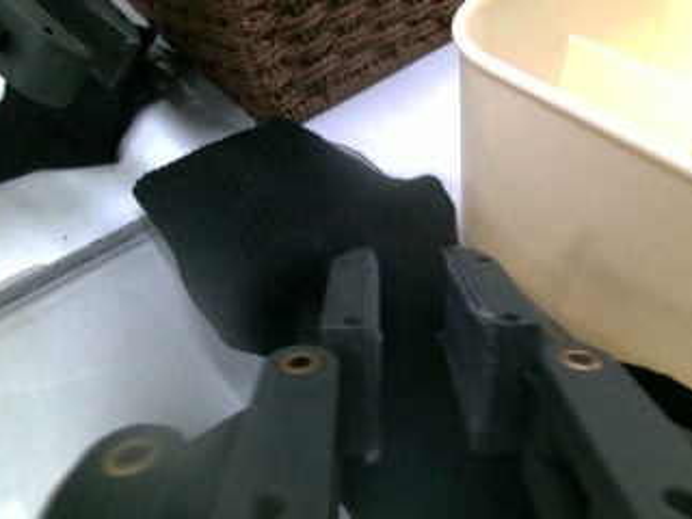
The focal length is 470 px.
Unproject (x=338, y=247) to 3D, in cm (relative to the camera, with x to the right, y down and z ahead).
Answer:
(-0.2, -0.3, 11.3)

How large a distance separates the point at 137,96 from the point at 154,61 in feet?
0.107

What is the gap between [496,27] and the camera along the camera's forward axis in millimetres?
129

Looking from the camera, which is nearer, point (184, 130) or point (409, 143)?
point (409, 143)

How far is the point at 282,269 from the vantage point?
0.365ft

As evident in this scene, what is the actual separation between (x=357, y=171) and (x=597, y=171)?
0.256ft

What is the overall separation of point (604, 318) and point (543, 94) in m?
0.063

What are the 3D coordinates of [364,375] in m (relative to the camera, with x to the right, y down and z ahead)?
(0.003, 0.017, 0.071)

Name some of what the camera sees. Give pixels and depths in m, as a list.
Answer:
- sock (269, 228): 0.128 m
- cream tray (669, 217): 0.087 m

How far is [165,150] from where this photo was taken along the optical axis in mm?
222

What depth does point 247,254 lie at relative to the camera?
0.119 meters

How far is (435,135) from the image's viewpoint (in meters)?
0.205

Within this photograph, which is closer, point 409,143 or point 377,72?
point 409,143

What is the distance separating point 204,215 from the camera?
15.1 cm

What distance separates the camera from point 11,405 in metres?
0.153

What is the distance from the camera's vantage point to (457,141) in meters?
0.201

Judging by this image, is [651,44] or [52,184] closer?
[651,44]

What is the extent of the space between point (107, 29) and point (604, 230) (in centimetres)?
17.0
